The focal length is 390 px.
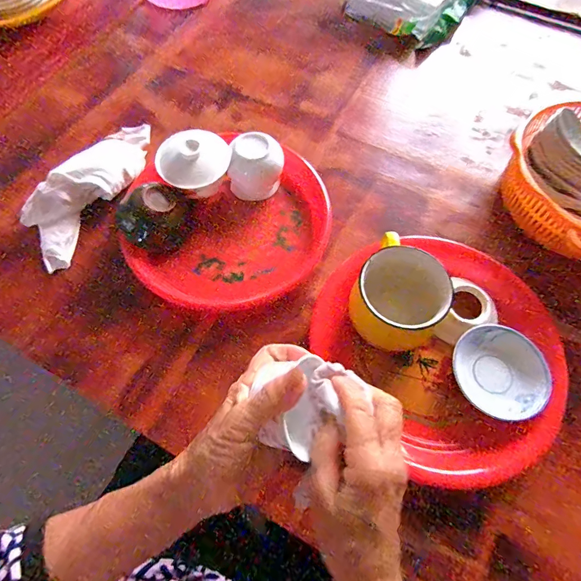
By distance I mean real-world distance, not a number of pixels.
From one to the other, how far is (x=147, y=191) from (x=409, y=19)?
52.7 cm

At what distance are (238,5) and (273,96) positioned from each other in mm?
250

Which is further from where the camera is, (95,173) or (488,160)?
(488,160)

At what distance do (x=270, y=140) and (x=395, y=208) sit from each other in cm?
19.0

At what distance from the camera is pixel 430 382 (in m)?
0.434

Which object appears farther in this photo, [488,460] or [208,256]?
[208,256]

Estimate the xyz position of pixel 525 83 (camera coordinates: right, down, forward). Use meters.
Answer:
(0.387, -0.343, 0.639)

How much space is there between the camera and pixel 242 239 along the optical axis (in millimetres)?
491

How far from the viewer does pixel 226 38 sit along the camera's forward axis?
0.644m

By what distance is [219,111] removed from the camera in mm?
575

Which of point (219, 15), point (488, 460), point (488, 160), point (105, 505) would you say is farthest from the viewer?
point (219, 15)

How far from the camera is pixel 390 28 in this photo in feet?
2.113

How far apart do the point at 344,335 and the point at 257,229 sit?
0.566 ft

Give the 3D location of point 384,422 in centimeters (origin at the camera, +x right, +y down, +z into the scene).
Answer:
(6.6, 9.3, 29.0)

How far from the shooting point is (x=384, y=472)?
0.835 ft

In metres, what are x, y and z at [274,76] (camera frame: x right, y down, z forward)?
(-0.026, -0.346, 0.610)

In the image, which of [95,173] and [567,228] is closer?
[567,228]

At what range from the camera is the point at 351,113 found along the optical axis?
579mm

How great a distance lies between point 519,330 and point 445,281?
4.52 inches

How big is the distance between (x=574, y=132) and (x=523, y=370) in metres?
0.303

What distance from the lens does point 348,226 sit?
51.3 cm

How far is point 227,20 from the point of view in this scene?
66.7 centimetres

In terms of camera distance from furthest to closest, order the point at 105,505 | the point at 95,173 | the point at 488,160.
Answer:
the point at 488,160
the point at 95,173
the point at 105,505
